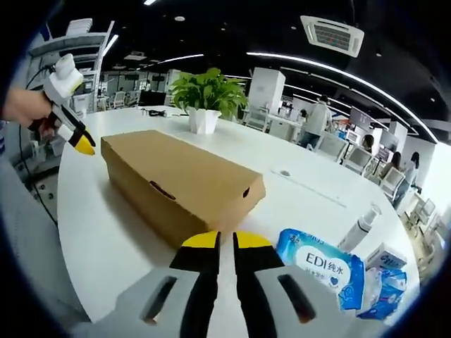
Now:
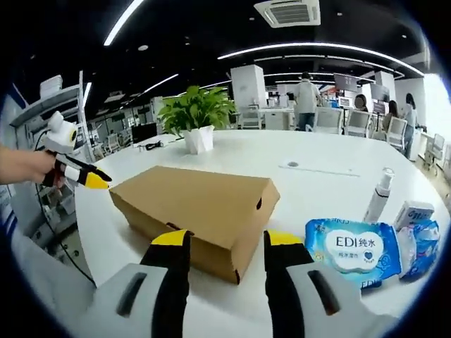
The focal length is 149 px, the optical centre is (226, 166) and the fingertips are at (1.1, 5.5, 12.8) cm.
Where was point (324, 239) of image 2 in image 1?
[295, 251]
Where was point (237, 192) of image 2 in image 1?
[227, 175]
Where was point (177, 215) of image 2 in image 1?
[163, 177]
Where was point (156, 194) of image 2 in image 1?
[146, 153]
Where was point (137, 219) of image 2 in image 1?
[119, 173]
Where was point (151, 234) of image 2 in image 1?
[130, 191]
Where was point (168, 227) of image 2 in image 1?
[151, 185]
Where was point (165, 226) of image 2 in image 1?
[148, 184]
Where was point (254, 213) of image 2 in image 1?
[239, 199]
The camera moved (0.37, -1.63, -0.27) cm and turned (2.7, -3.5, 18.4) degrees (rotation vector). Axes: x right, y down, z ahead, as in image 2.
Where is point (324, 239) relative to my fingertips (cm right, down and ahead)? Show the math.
Same point in image 1: (295, 251)
Lens distortion: too large to triangulate
Estimated depth ≈ 16.0 cm
Right of the camera ≈ 14.0 cm
Down from the camera ≈ 10.5 cm
Offset = (right, down, depth) - fingertips = (14.0, 10.5, 16.0) - (1.1, 5.5, 12.8) = (12.9, 5.0, 3.2) cm
Between the fingers? no
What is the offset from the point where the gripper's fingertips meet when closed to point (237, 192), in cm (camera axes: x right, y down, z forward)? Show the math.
Same point in image 1: (227, 175)
Lens distortion: small
Without the rotation = (227, 175) rotated by (-2.7, 3.5, -18.4) degrees = (240, 180)
Shift in y = 180 - 192 = -12 px
Pixels from centre = 180 - 166 = 14 px
Depth = (focal length * move down - pixels from centre * move ahead) / shift = (149 * (-1.63) - 14 * (-0.27)) / (-12) = (-242.87 - (-3.78)) / (-12) = -239.09 / (-12) = 19.9 cm
Right of the camera = (x - centre x) * depth / focal length = (237 - 226) * 19.9 / 149 = 1.5 cm
Down from the camera = (y - centre y) * depth / focal length = (192 - 166) * 19.9 / 149 = 3.5 cm
Offset = (right, down, depth) - fingertips = (1.5, 3.5, 19.9) - (1.1, 5.5, 12.8) = (0.4, -2.0, 7.1) cm
Between the fingers? no
